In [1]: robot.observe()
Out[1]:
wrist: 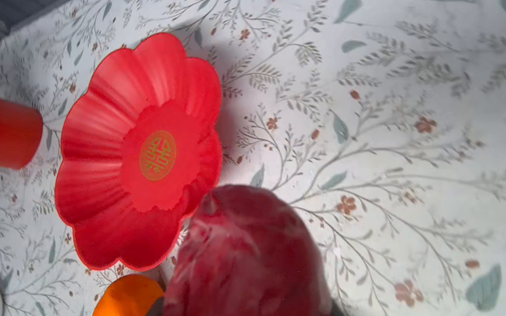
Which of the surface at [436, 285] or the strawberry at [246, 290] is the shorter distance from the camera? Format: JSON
{"answer": "strawberry at [246, 290]"}
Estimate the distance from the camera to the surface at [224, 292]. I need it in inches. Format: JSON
{"answer_in": 2.7}
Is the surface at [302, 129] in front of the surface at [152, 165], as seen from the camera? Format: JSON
{"answer": true}
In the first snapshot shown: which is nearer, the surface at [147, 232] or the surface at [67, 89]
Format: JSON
{"answer": "surface at [147, 232]"}
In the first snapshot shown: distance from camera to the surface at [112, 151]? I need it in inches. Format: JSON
{"answer_in": 15.8}
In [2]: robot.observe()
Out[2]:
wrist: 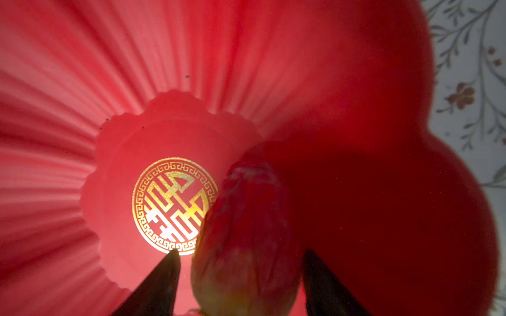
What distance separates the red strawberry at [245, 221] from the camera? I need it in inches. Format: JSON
{"answer_in": 3.0}
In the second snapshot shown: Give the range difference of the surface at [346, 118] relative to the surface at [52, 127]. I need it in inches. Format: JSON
{"answer_in": -0.8}
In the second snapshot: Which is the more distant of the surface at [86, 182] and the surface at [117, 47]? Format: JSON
{"answer": "surface at [86, 182]"}
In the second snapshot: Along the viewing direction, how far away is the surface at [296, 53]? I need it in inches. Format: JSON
{"answer_in": 3.1}
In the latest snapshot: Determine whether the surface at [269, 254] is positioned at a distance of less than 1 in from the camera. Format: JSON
{"answer": false}
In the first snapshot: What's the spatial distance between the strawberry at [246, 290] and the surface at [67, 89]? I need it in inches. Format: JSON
{"answer_in": 21.3}
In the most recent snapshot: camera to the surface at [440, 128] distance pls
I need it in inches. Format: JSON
{"answer_in": 4.3}
